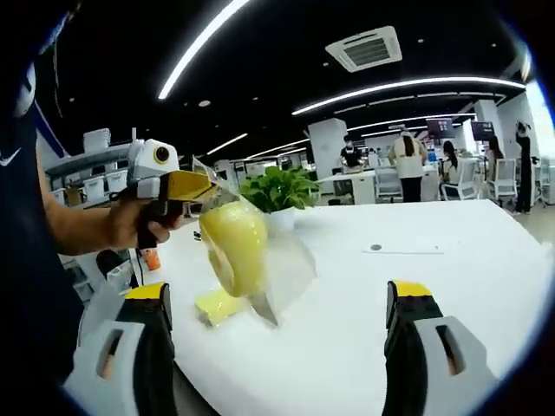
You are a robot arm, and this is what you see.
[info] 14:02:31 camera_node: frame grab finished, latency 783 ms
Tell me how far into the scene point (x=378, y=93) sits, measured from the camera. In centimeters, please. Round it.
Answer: Close to 338 centimetres.
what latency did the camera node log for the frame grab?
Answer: the log gives a latency of 783 ms.
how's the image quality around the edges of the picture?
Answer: the corners are dark and the view looks stretched, like it was shot through a wide fisheye lens.
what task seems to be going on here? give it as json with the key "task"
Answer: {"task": "using a hand-held gripper to hold a clear bag with something yellow in it over a white table"}
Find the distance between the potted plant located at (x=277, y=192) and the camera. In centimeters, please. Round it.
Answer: 75 centimetres.
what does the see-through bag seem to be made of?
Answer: it looks like it's made of thin clear plastic.
